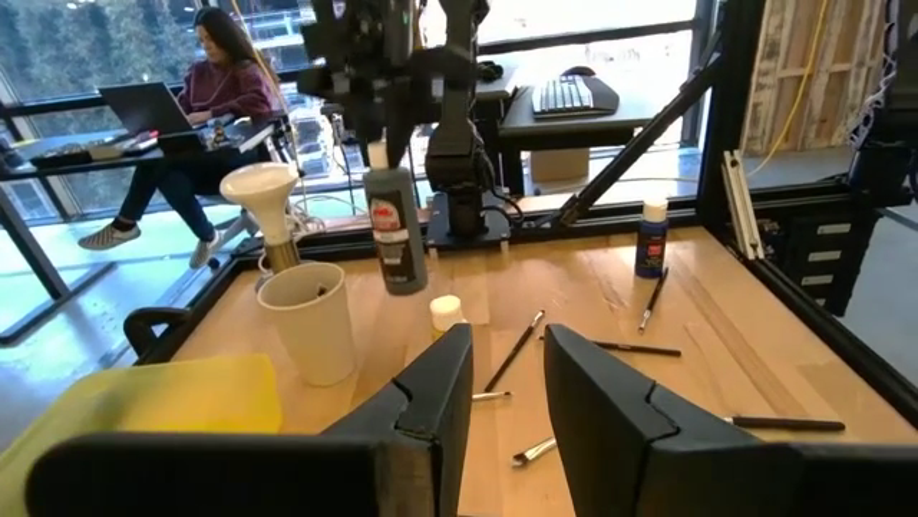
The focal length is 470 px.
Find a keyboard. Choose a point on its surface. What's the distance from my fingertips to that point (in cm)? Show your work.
Where the fingertips would meet: pixel (506, 344), depth ≈ 11.0 cm
Keyboard: pixel (571, 95), depth ≈ 116.7 cm
Forward = object depth - fingertip depth = 116.7 - 11.0 = 105.7 cm
Right of the fingertips ≈ 26.3 cm
Down from the fingertips ≈ -44.1 cm
Straight-line distance = √(forward² + right² + down²) = √(105.7² + 26.3² + (-44.1)²) = 117.5 cm
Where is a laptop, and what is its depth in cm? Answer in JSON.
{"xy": [145, 106], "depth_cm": 209.4}
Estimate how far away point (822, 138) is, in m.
3.099
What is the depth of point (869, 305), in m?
1.753
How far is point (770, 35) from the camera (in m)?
2.826
